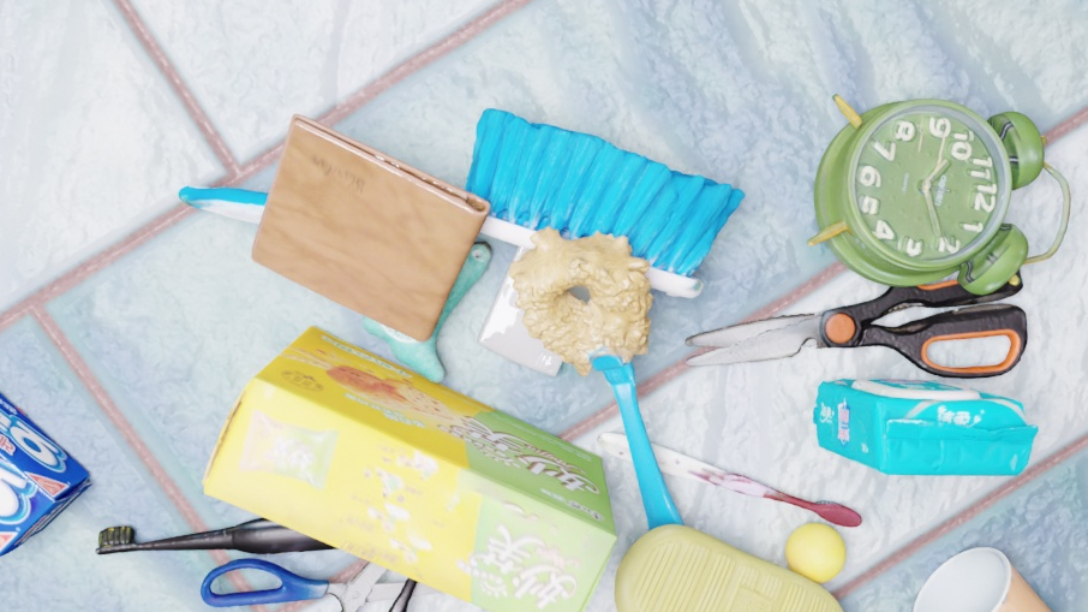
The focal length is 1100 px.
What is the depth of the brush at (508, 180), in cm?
64.3
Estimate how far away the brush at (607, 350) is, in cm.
66.8
